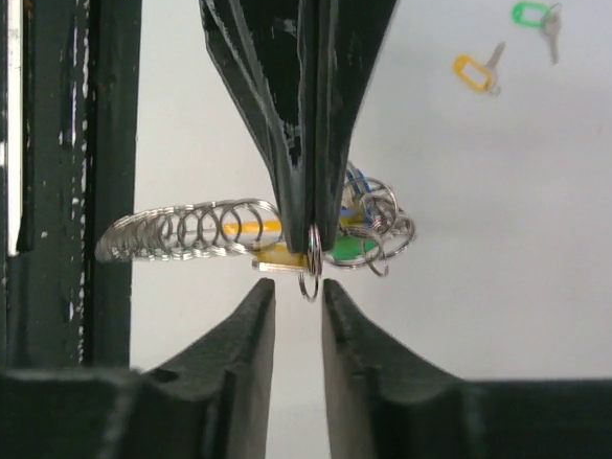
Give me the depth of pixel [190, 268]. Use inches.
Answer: 16.6 in
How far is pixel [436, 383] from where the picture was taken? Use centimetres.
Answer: 7.1 cm
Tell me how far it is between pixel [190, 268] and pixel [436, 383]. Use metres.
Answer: 0.374 m
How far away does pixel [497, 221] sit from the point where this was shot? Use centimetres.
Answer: 51.5 cm
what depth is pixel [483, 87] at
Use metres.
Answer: 0.487 m
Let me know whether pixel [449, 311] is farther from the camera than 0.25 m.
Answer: yes
